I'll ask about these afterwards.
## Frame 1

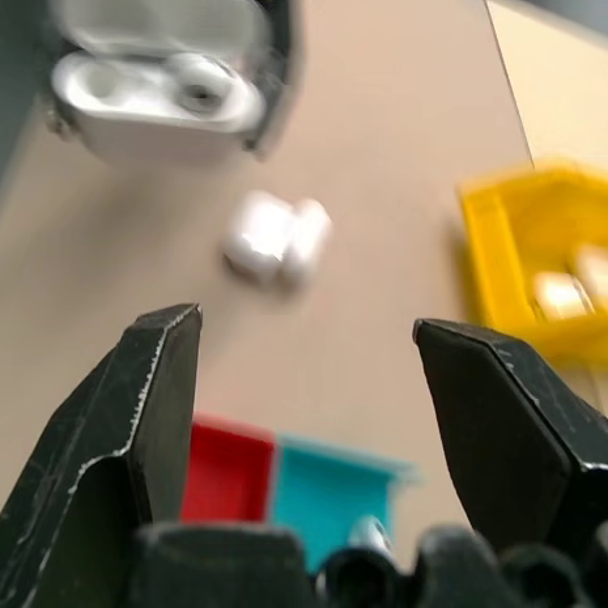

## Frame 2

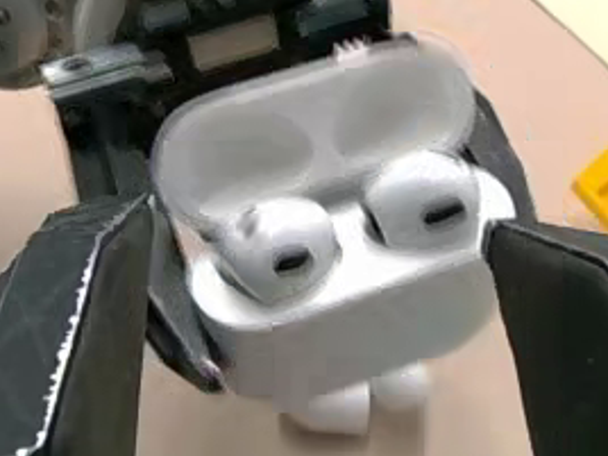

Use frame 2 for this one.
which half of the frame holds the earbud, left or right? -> Right
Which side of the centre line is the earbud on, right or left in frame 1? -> Left
